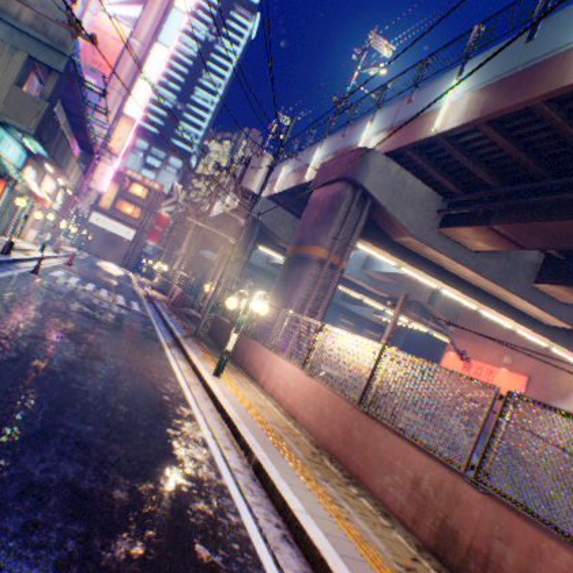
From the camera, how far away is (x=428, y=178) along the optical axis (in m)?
18.0

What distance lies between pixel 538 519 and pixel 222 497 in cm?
330

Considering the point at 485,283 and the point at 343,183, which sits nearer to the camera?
the point at 343,183

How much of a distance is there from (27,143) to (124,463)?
581 inches

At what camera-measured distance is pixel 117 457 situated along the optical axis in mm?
4657

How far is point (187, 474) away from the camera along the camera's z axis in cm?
510

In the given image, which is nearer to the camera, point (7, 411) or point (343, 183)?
point (7, 411)

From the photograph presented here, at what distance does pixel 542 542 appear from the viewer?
470 centimetres

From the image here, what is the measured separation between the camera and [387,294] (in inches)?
1340

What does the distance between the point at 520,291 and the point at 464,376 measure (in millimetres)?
15513

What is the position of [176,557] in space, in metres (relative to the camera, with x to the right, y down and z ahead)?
(-0.92, 2.21, 3.51)

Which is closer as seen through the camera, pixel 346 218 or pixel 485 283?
pixel 346 218

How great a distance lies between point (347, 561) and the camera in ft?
14.6

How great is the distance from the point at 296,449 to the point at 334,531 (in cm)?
261

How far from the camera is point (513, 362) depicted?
93.0ft

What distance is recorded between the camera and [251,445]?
661cm

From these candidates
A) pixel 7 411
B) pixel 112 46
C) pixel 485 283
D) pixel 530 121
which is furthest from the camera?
pixel 112 46

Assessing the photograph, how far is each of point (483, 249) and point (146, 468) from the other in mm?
16846

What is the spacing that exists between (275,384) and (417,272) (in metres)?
11.2

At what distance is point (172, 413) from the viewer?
23.2ft

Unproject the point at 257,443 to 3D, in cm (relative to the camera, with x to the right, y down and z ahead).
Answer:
(-49, 247, 691)

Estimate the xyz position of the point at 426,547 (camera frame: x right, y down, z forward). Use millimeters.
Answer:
(1716, 3275, 5745)

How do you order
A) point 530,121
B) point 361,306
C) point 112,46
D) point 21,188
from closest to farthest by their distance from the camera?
point 530,121 → point 21,188 → point 112,46 → point 361,306
